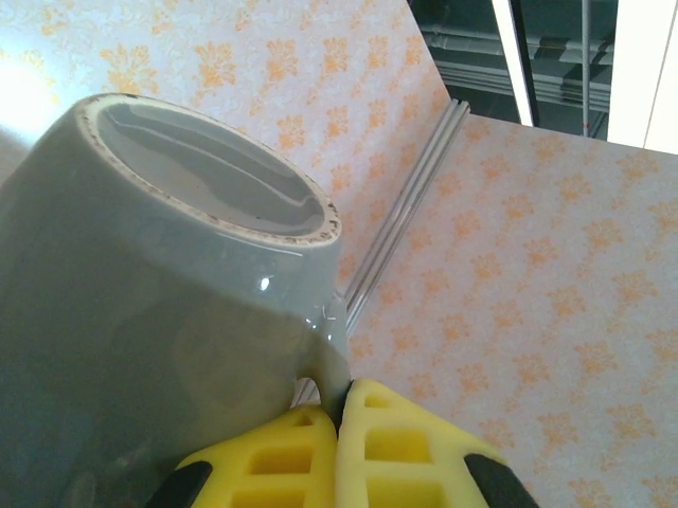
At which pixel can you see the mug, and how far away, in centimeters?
(159, 318), 6.4 centimeters

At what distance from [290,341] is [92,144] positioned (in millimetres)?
45

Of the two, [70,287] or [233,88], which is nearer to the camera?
[70,287]

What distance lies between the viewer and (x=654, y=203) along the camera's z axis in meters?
0.649

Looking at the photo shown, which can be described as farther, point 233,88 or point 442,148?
point 442,148

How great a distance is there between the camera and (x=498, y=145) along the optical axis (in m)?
0.803

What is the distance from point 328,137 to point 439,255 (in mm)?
326

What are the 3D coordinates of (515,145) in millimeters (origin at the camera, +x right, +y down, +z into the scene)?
(344, -208, 786)

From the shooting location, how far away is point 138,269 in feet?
0.204

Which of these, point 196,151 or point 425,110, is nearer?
point 196,151

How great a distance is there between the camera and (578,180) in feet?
2.341

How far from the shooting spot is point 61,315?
63 mm

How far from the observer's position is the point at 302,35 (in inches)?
20.77

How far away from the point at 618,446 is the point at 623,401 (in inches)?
2.48

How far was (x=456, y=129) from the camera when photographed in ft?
2.775

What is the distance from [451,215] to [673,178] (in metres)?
0.347

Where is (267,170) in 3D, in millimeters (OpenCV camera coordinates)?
(-17, -22, 107)

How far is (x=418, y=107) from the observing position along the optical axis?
0.774 meters
